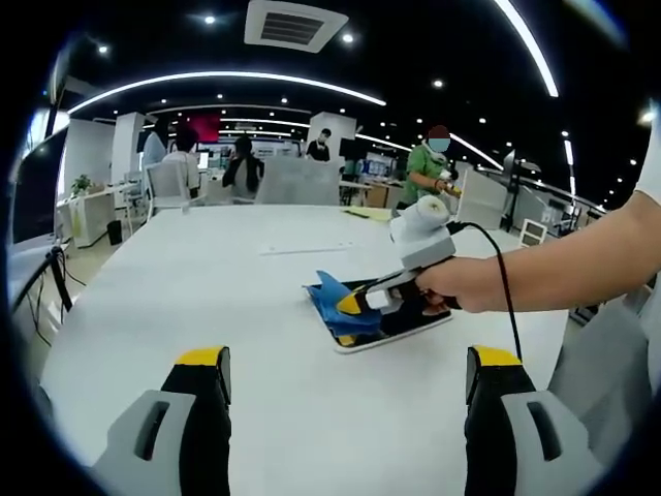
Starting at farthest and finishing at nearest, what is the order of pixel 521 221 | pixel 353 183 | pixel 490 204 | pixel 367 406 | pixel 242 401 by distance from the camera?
pixel 521 221, pixel 353 183, pixel 490 204, pixel 367 406, pixel 242 401

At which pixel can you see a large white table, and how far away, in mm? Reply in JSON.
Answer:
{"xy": [238, 300], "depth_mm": 329}

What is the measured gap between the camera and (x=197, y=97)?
11.242 ft

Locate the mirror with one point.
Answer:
[413,329]

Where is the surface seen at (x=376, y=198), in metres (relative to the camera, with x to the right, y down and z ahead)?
(0.720, -1.167, 4.616)

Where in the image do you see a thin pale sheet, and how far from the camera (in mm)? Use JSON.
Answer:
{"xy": [305, 248], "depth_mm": 573}

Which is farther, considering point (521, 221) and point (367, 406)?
point (521, 221)

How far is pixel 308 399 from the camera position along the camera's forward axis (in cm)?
19.1

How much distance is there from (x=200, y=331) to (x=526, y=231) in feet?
5.481

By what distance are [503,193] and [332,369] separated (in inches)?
70.77

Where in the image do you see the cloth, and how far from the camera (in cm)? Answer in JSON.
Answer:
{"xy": [332, 303], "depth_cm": 33.0}

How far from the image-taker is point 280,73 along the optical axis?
3.010 m

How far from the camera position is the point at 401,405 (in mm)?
193

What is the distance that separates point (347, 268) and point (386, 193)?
433.7 centimetres

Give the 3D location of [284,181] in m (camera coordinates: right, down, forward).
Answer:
(-0.316, -0.385, 1.110)

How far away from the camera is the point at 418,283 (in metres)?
0.245

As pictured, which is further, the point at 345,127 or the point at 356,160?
the point at 345,127

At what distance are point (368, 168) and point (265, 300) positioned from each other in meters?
6.155

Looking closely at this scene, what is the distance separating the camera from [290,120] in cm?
571.4

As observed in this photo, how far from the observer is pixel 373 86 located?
363.2cm

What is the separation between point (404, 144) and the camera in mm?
5685
